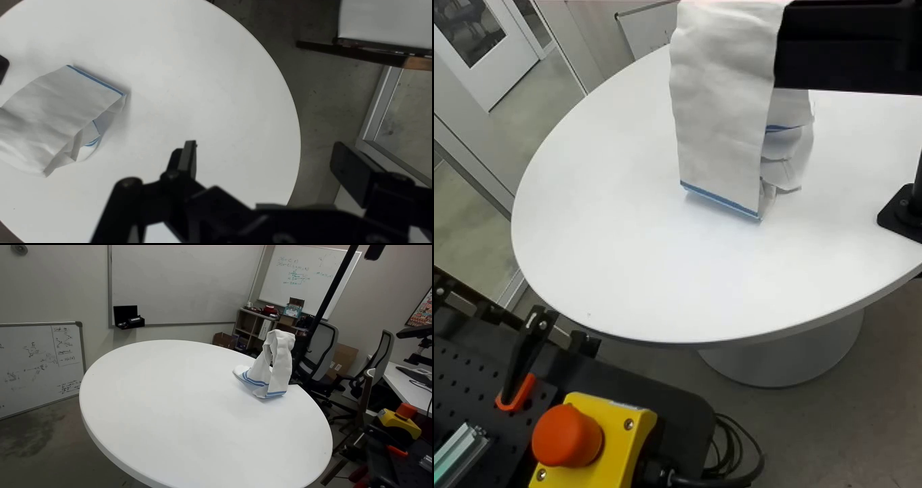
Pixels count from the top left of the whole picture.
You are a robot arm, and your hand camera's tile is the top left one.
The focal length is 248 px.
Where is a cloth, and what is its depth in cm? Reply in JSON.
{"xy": [57, 107], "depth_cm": 44.9}
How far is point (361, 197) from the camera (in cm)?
13.1
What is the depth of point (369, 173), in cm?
12.6
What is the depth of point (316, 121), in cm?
136.1
